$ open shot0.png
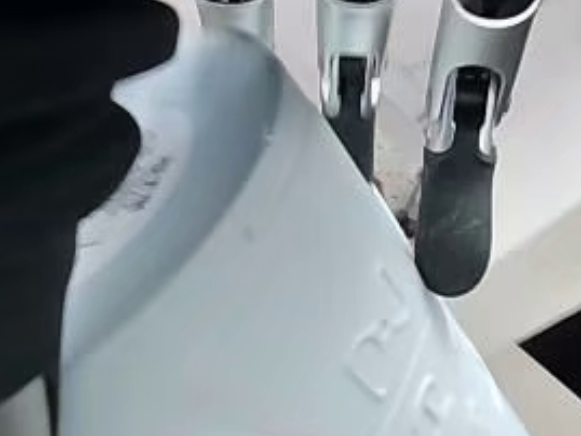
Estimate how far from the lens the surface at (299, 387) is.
0.105 m from the camera.
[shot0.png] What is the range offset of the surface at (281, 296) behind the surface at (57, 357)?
Depth difference is 0.023 m.
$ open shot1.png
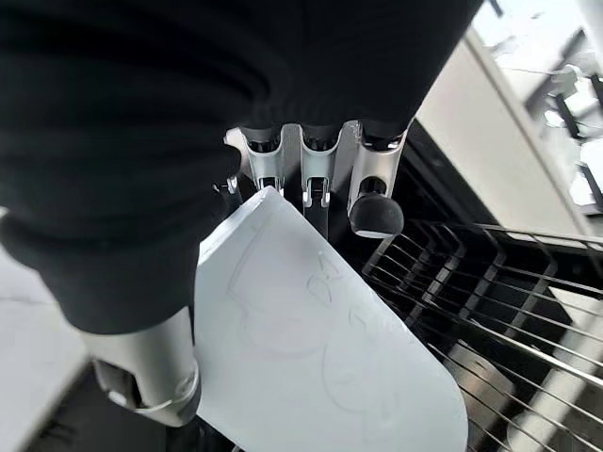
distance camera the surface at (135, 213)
Its depth is about 0.054 m.
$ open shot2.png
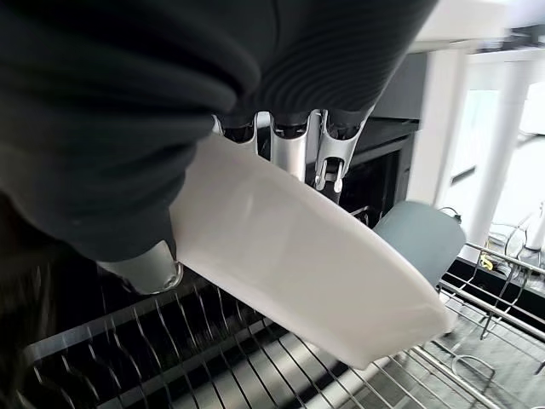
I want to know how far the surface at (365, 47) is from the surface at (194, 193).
Approximately 0.062 m.
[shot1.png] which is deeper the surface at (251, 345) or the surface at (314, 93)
The surface at (251, 345) is farther.
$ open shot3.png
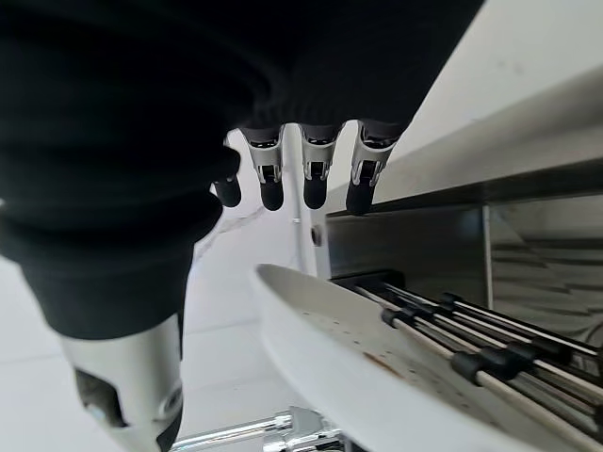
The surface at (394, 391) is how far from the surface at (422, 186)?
0.112 m
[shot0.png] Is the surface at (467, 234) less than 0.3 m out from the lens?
yes
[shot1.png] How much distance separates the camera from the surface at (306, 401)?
Maybe 0.114 m.
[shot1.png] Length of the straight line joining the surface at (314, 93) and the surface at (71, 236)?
Straight line: 0.061 m.
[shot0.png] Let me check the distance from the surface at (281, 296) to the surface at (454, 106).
Around 0.060 m, point to point.
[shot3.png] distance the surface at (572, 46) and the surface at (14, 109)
Roughly 0.143 m in a straight line.
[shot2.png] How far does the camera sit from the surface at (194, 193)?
Around 0.088 m.
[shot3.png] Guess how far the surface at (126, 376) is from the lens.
The surface at (126, 376) sits about 0.064 m away.
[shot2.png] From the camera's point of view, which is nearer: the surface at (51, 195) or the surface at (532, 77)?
Pretty sure it's the surface at (51, 195).
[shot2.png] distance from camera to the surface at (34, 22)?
About 0.033 m.
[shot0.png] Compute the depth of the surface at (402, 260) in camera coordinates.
0.119 m, roughly.
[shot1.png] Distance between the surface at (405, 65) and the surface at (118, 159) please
Best guess: 0.062 m.
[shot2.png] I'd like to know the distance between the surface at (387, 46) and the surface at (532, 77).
Roughly 0.648 m in a straight line.
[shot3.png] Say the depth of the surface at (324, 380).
It's roughly 0.122 m from the lens.
